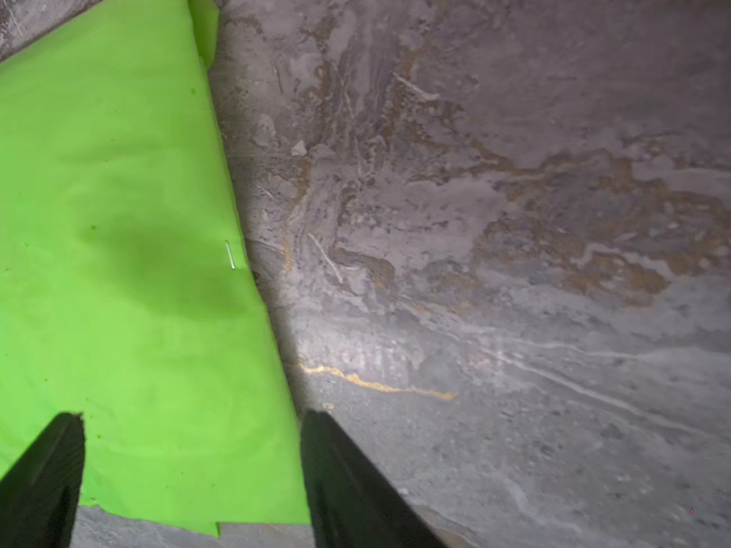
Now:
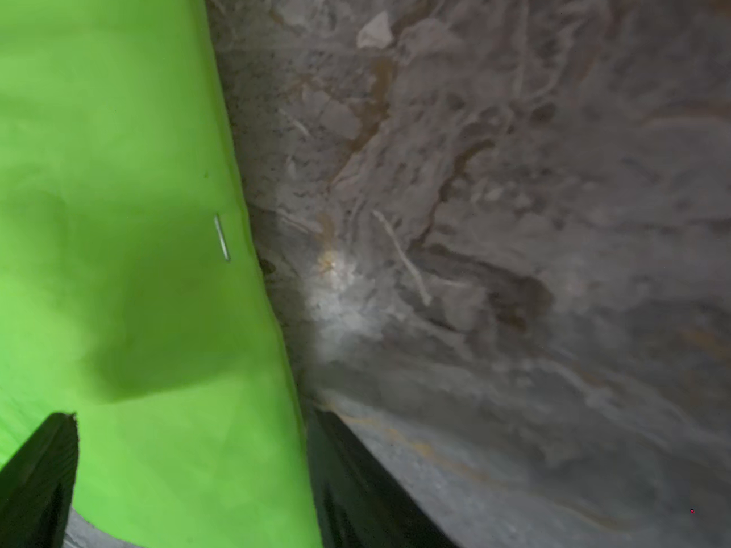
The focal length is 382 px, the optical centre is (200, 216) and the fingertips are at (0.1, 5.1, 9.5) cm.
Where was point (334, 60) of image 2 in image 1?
[282, 161]
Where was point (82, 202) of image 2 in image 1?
[154, 234]
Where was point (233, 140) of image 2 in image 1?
[235, 199]
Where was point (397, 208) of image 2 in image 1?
[319, 231]
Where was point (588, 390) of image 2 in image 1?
[420, 316]
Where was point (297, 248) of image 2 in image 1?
[271, 260]
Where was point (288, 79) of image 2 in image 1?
[260, 170]
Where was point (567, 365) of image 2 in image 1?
[408, 303]
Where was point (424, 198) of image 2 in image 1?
[331, 224]
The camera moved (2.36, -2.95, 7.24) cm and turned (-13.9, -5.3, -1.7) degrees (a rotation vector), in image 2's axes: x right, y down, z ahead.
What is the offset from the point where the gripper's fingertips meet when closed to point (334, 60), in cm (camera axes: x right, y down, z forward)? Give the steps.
Same point in image 1: (282, 161)
Lens distortion: small
Corrected for the turn = (282, 161) rotated by (13.9, 5.3, 1.7) degrees = (330, 61)
Shift in x = 330 - 334 = -4 px, too small to triangulate
Estimated depth ≈ 7.9 cm
Right of the camera ≈ 2.8 cm
Down from the camera ≈ -3.0 cm
Offset = (right, down, depth) - fingertips = (2.8, -3.0, 7.9) - (0.1, 5.1, 9.5) = (2.7, -8.1, -1.6) cm
Between the fingers? no
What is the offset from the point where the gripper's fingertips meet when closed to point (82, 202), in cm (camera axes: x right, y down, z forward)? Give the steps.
Same point in image 1: (154, 234)
Lens distortion: small
Corrected for the turn = (154, 234) rotated by (13.9, 5.3, 1.7) degrees = (190, 140)
Shift in x = 190 - 82 = 108 px
Pixels from centre = 190 - 200 = -10 px
Depth = (focal length × move right - pixels from centre × move ahead) / shift = (382 × 2.36 - (-10) × 7.24) / 108 = (901.52 - (-72.4)) / 108 = 973.92 / 108 = 9.0 cm
Right of the camera = (x - centre x) × depth / focal length = (82 - 200) × 9.0 / 382 = -2.8 cm
Down from the camera = (y - centre y) × depth / focal length = (202 - 216) × 9.0 / 382 = -0.3 cm
Offset = (right, down, depth) - fingertips = (-2.8, -0.3, 9.0) - (0.1, 5.1, 9.5) = (-2.9, -5.4, -0.5) cm
Between the fingers? no
